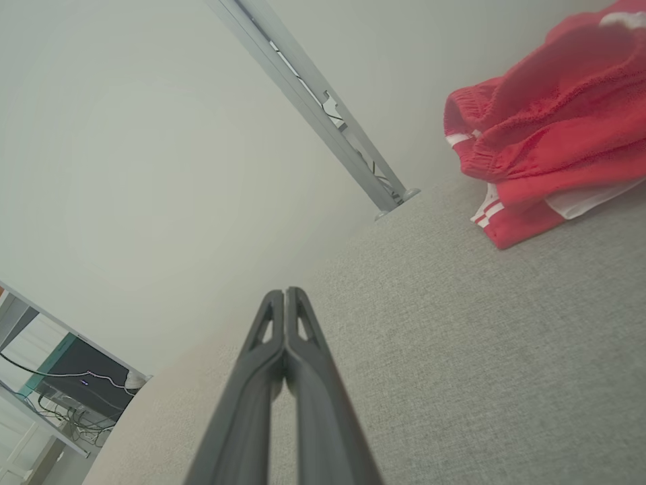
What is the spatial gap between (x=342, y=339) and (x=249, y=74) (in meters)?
0.523

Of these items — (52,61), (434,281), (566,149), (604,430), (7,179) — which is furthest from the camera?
(7,179)

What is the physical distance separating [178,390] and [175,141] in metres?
0.481

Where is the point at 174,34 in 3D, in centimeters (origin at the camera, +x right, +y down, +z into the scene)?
(-25.8, -36.1, 56.5)

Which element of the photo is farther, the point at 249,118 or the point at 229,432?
the point at 249,118

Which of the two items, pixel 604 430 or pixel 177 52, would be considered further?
pixel 177 52

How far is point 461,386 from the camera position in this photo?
0.191 metres

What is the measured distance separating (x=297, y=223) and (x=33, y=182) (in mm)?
619

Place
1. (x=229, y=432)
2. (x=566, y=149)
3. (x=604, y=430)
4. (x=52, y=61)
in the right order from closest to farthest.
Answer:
1. (x=229, y=432)
2. (x=604, y=430)
3. (x=566, y=149)
4. (x=52, y=61)

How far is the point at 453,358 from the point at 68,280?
39.54 inches

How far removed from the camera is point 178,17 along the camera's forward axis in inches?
21.72

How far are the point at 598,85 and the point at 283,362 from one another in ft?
0.795

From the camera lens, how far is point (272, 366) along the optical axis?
7.3 cm

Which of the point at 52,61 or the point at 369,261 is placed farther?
the point at 52,61

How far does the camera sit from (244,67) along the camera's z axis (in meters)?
0.598

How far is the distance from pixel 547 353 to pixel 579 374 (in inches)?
0.68

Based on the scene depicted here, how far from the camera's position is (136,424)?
1.589 ft

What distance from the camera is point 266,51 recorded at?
590mm

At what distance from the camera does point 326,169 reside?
0.690 metres

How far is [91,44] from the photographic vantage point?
56.1 centimetres

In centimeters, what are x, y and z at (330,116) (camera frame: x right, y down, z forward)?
(0.9, -23.8, 65.2)

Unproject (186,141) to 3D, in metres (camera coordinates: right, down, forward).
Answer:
(-0.279, -0.205, 0.657)

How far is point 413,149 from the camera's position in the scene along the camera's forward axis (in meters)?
0.684
